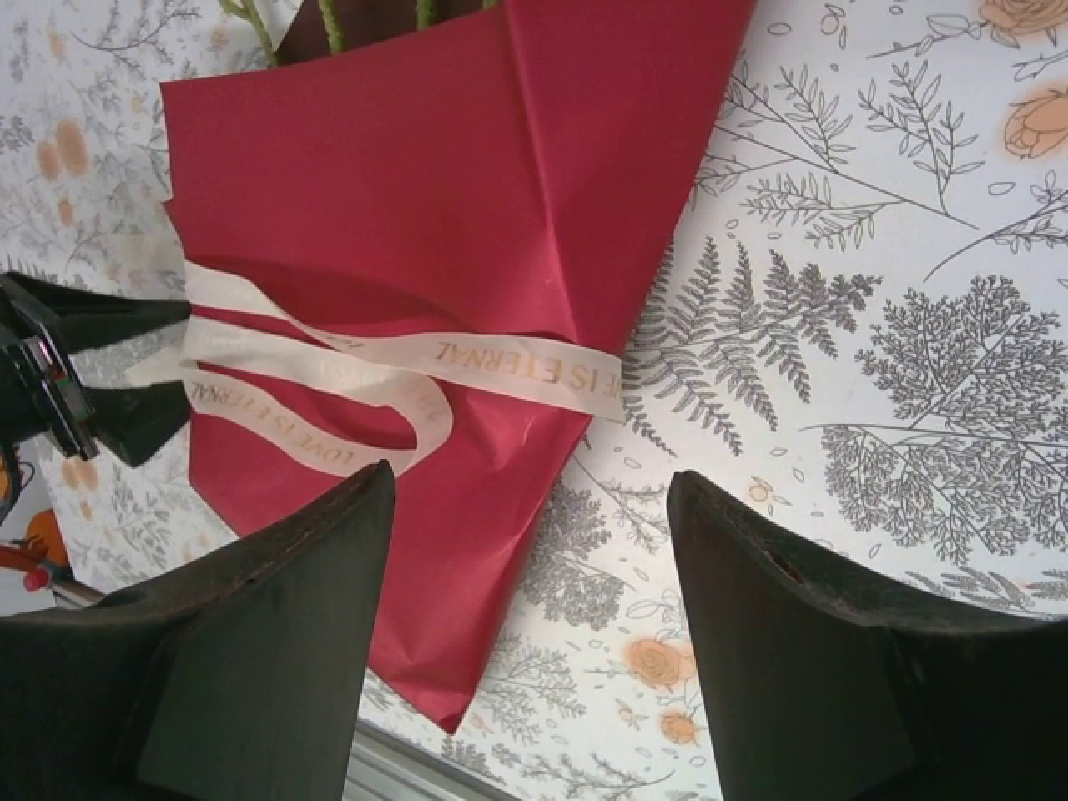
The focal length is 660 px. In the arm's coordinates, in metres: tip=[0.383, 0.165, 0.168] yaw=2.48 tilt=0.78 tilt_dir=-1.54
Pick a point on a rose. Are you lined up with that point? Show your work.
Rose: pixel (1037, 125)
Spot straight below the gripper: (728, 353)
Error right in the picture ≈ 0.090 m
Error up in the picture ≈ 0.084 m
Picture right, in the arm's axes = (cos(yaw), sin(yaw)) = (cos(2.48), sin(2.48)) = (-0.789, 0.614)
Picture up, in the arm's axes = (-sin(yaw), cos(yaw)) = (-0.614, -0.789)
Move = error right × picture right + error up × picture up = 0.090 × (-0.789, 0.614) + 0.084 × (-0.614, -0.789) = (-0.123, -0.011) m
Target = tip + move = (0.383, 0.165) + (-0.123, -0.011) = (0.260, 0.154) m
Length of the move = √((-0.123)² + (-0.011)²) = 0.123 m
Lined up (within 0.02 m)? 0.123 ≥ 0.02, so no
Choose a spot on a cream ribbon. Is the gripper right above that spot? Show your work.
Cream ribbon: pixel (376, 371)
Spot straight below the gripper: (728, 353)
Error right in the picture ≈ -0.159 m
Error up in the picture ≈ -0.021 m
Picture right, in the arm's axes = (cos(yaw), sin(yaw)) = (cos(2.48), sin(2.48)) = (-0.789, 0.614)
Picture up, in the arm's axes = (-sin(yaw), cos(yaw)) = (-0.614, -0.789)
Move = error right × picture right + error up × picture up = -0.159 × (-0.789, 0.614) + (-0.021) × (-0.614, -0.789) = (0.138, -0.081) m
Target = tip + move = (0.383, 0.165) + (0.138, -0.081) = (0.521, 0.084) m
Length of the move = √(0.138² + (-0.081)²) = 0.160 m
Lined up (within 0.02 m)? 0.160 ≥ 0.02, so no
